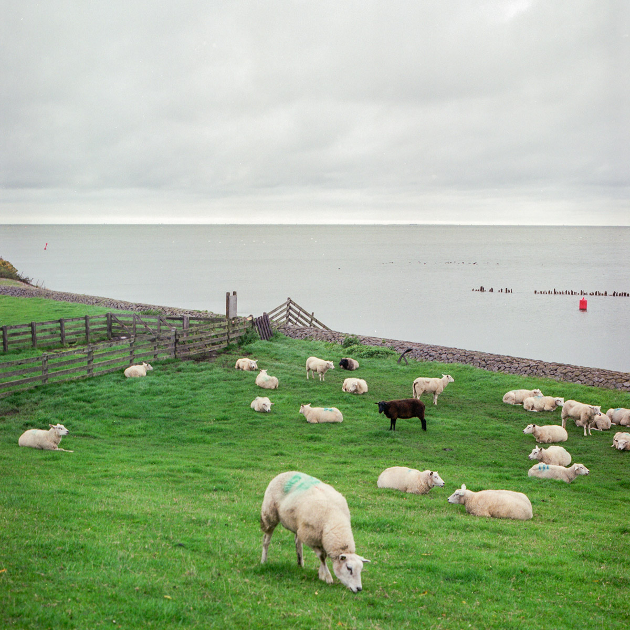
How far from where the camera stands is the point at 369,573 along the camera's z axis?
7660 millimetres

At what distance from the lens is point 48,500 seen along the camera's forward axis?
9789 millimetres

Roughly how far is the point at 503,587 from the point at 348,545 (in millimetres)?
2571

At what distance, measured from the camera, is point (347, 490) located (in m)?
11.9

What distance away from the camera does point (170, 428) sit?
57.5 feet

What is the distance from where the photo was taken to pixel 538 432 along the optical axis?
1738 centimetres

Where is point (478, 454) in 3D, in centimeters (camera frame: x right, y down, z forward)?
(485, 415, 1602)

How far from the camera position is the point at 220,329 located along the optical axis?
30.6 meters

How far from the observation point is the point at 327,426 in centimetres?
1816

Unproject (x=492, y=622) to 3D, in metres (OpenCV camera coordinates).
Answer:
(2.15, 3.72, 6.52)

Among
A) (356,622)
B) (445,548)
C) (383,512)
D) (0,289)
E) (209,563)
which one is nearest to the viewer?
(356,622)

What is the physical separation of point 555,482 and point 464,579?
7467 millimetres

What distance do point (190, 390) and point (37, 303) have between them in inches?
1007

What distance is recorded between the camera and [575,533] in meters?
10.3

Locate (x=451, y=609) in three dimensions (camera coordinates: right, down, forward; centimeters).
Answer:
(173, 373, 684)

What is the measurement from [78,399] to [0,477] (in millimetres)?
8052

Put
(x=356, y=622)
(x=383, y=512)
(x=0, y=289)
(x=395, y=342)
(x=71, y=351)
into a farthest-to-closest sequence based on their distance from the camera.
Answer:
(x=0, y=289) → (x=395, y=342) → (x=71, y=351) → (x=383, y=512) → (x=356, y=622)

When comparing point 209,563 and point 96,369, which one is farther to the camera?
point 96,369

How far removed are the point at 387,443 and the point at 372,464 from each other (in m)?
2.30

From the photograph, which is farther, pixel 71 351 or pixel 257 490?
pixel 71 351

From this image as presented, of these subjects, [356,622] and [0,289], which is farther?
[0,289]

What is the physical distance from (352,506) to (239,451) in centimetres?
546

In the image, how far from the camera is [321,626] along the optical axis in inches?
229
